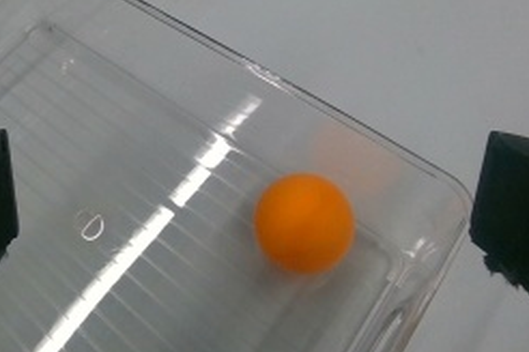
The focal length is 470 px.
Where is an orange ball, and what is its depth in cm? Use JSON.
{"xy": [304, 215], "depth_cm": 17.8}
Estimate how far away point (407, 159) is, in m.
0.228
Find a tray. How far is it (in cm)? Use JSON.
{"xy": [160, 127], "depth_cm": 25.4}
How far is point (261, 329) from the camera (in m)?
0.199
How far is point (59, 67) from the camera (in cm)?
28.4
